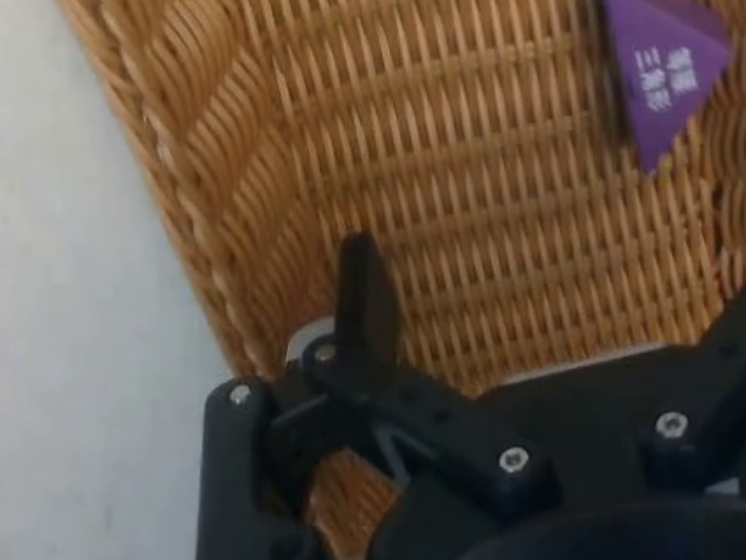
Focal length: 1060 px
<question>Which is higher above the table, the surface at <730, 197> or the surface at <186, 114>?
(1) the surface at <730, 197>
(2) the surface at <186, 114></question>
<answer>(2) the surface at <186, 114></answer>
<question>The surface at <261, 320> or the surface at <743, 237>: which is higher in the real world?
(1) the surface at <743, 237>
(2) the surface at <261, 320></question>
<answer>(2) the surface at <261, 320></answer>
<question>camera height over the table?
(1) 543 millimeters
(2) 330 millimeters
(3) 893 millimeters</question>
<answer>(2) 330 millimeters</answer>
